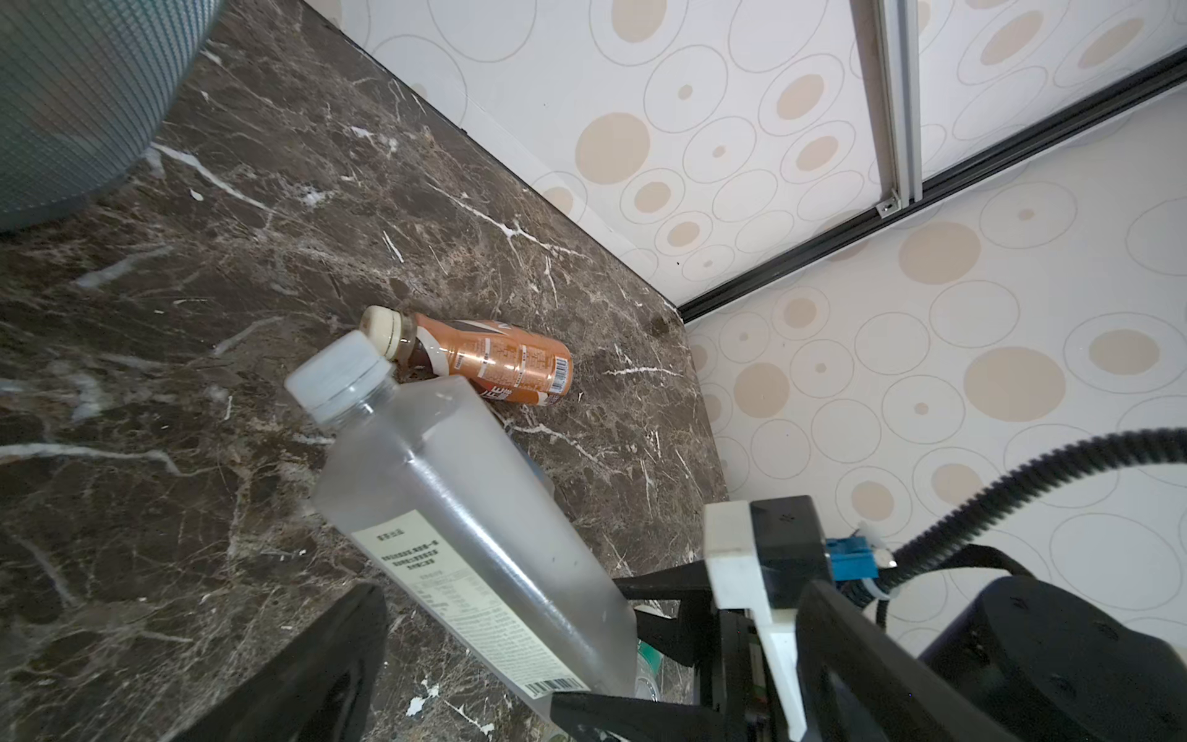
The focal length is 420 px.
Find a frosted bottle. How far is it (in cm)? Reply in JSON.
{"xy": [430, 490], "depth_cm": 13.7}
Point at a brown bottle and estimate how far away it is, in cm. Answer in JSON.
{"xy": [517, 364], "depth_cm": 31.8}
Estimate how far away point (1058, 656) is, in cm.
14.0
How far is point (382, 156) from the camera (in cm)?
35.8
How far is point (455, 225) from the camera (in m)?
0.404
